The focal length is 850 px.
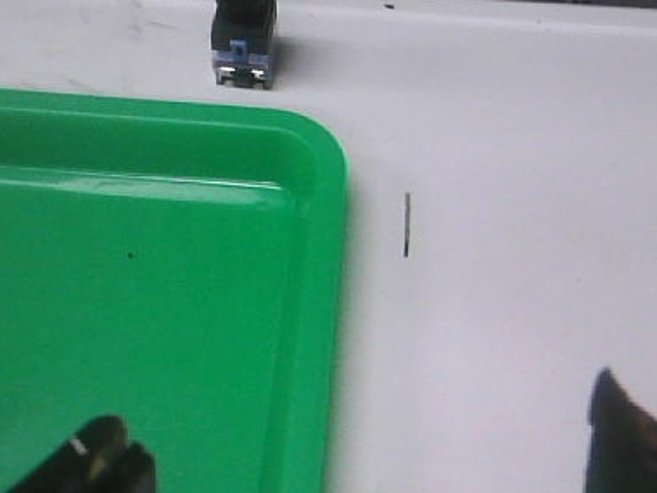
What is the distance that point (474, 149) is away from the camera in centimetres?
42.6

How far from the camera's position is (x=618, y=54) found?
0.47 m

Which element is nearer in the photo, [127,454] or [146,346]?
[127,454]

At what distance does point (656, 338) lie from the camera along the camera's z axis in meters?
0.36

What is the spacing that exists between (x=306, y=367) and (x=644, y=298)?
0.526ft

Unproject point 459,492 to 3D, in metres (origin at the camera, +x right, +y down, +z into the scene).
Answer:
(0.050, 0.093, 0.324)

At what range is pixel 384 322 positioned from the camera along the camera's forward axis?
36.6 cm

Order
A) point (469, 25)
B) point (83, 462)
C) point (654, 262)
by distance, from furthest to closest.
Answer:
1. point (469, 25)
2. point (654, 262)
3. point (83, 462)

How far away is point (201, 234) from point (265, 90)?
0.10 metres

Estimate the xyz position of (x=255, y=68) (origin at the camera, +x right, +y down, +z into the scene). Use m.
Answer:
(-0.038, -0.091, 0.436)

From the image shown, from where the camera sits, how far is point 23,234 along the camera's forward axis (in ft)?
1.27

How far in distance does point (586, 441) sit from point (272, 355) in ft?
0.43

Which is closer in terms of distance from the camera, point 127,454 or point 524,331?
point 127,454

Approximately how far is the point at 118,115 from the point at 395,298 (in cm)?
15.1

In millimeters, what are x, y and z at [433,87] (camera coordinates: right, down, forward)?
(56, -85, 452)

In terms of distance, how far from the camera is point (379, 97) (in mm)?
446

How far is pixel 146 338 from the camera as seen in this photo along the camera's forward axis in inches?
14.11

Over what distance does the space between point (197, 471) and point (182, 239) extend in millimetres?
110

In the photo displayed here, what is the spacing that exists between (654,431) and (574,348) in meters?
0.27

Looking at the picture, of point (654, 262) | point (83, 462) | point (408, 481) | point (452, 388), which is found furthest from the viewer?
point (654, 262)

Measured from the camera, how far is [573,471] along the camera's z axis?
13.01 inches

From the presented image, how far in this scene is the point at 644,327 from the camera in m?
0.37

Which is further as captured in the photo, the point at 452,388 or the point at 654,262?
the point at 654,262
